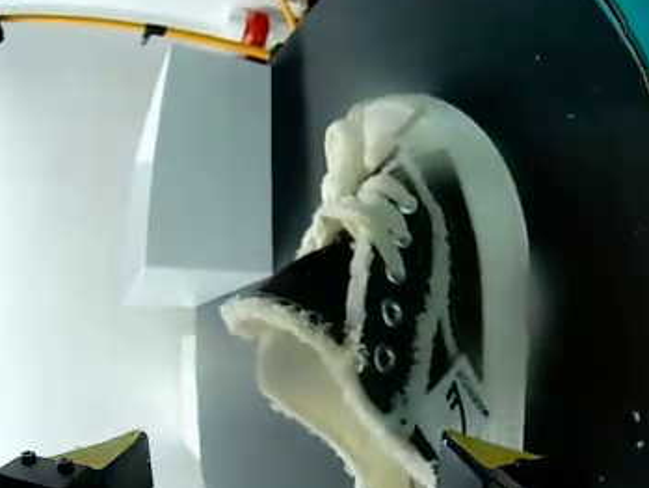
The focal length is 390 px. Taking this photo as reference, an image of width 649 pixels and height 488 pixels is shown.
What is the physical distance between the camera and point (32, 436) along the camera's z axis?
106.6 centimetres

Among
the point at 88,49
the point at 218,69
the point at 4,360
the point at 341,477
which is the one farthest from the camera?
the point at 88,49

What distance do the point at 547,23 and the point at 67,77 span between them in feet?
6.33

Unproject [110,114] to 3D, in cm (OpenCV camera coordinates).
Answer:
(-93.7, -61.6, 151.9)

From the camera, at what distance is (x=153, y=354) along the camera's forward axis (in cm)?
142.5

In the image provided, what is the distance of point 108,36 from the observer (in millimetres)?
1569

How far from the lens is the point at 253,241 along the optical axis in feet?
1.42

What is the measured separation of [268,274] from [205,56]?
0.29 m

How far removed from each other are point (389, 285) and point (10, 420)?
163.0 centimetres

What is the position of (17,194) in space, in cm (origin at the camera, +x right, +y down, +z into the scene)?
(-122.9, -25.4, 123.7)

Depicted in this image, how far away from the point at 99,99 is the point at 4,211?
0.65 meters

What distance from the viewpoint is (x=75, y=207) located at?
4.487 ft

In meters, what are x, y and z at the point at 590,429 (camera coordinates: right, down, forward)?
(0.121, 0.076, 0.131)

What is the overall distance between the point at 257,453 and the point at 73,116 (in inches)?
65.06

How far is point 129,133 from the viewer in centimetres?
155.2

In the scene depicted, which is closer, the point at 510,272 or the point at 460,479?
the point at 460,479

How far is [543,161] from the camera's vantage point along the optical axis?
0.17 meters

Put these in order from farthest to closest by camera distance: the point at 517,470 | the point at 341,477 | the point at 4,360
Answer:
the point at 4,360, the point at 341,477, the point at 517,470

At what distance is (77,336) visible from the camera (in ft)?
4.17

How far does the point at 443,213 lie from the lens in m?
0.17

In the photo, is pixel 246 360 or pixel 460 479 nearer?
pixel 460 479

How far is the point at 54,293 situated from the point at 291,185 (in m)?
1.33

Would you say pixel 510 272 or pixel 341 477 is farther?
pixel 341 477
